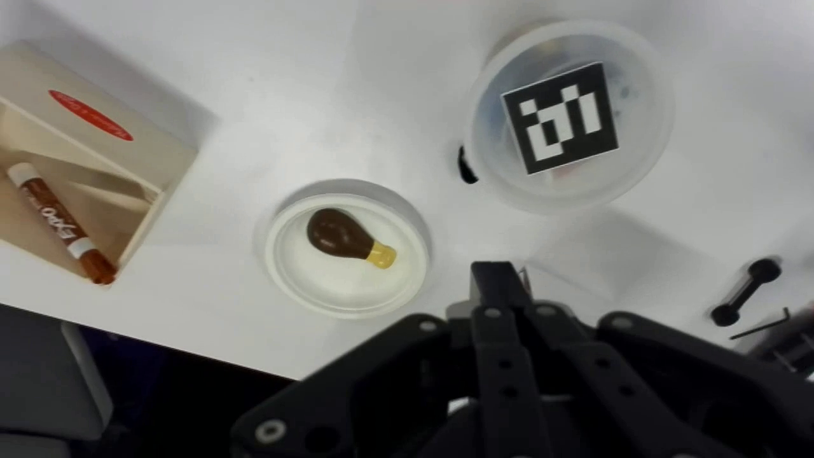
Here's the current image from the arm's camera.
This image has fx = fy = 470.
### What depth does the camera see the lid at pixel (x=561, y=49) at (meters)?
0.249 m

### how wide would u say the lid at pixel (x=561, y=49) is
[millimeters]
118 mm

